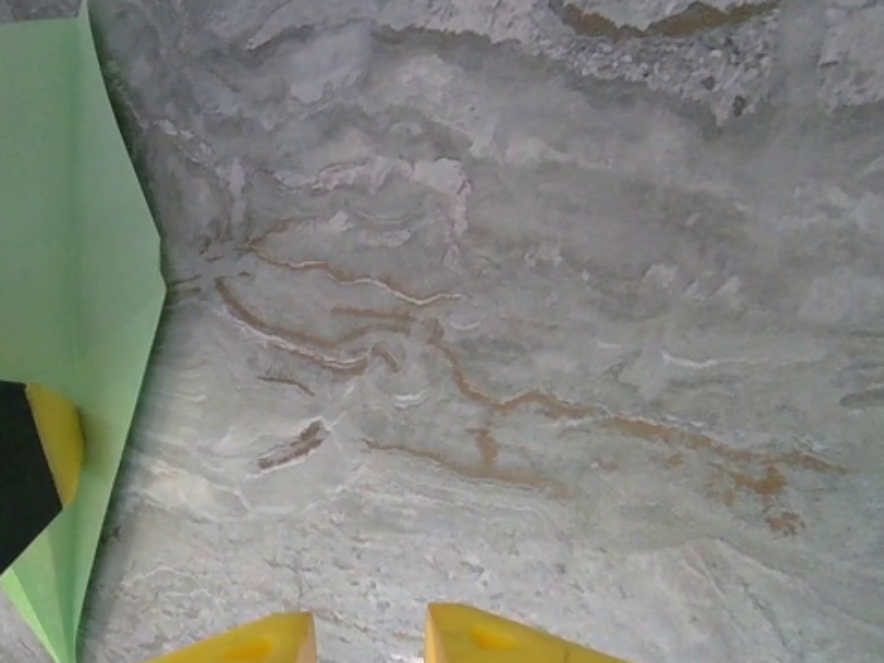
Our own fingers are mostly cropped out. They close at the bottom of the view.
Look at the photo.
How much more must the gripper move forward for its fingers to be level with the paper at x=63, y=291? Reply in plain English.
Counting only the direction the gripper points, the paper at x=63, y=291 is ahead of the jaw tips by 153 millimeters.

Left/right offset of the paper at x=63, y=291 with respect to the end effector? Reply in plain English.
Measured sideways from the fingers, the position of the paper at x=63, y=291 is 98 millimeters left.

